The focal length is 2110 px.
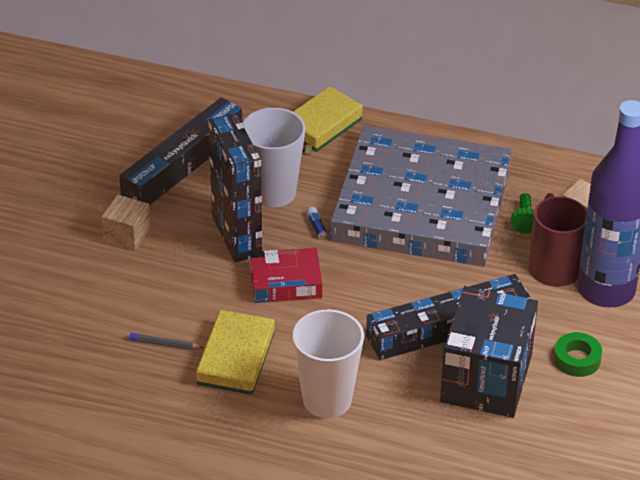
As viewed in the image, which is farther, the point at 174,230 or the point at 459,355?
the point at 174,230

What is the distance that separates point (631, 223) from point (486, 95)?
1.721 m

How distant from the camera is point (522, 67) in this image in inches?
172.08

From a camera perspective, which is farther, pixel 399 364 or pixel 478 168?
pixel 478 168

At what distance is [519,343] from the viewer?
2.522 m

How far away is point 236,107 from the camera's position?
9.568 feet

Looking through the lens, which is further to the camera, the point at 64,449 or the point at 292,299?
the point at 292,299

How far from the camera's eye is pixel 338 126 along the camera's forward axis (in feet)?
9.610

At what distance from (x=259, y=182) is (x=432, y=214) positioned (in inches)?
9.76

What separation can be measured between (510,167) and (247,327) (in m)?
0.486

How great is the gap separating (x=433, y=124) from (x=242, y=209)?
39.0cm

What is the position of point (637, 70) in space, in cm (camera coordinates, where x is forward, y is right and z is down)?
(436.7, 65.6, -35.0)

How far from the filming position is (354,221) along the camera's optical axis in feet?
9.068

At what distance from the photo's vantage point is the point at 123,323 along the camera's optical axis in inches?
105.42

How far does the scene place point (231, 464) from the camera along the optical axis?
8.236ft

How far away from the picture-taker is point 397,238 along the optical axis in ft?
9.048

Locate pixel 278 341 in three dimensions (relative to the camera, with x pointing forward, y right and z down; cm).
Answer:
(265.7, -5.2, 12.8)
